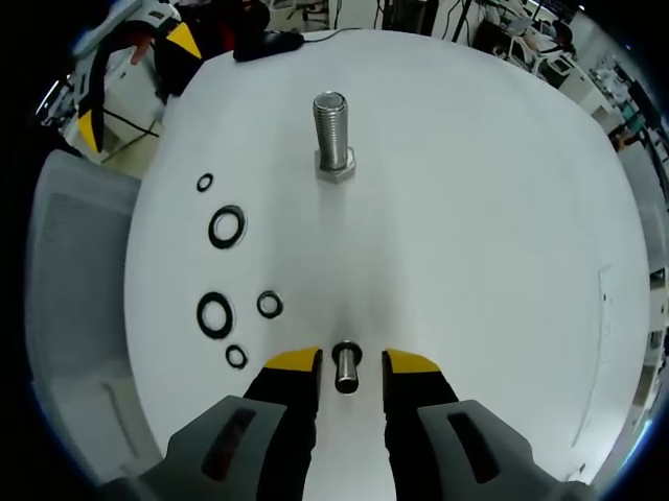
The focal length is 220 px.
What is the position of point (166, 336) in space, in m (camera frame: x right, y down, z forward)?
(-0.151, 0.070, 0.137)

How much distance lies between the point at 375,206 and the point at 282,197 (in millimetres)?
69

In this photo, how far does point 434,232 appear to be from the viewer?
150 millimetres

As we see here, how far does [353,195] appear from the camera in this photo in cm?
15.7

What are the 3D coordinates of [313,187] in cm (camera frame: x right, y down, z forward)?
(-2.2, -5.1, 15.9)

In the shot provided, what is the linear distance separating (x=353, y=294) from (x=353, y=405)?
0.078 meters

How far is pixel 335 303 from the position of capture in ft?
0.463

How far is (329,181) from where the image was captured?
0.522 ft

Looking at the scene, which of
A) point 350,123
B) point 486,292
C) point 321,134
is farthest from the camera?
point 350,123

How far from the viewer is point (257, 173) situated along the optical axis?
0.164 m

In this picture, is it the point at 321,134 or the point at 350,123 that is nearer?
the point at 321,134

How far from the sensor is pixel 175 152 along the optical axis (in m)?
0.177

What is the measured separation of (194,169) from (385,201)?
0.592 ft

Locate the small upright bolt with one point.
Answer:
(346,367)

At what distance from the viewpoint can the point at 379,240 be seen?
0.149 m

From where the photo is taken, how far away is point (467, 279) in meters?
0.142

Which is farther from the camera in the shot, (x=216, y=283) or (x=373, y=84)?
(x=373, y=84)

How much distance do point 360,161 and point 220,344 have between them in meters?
0.177
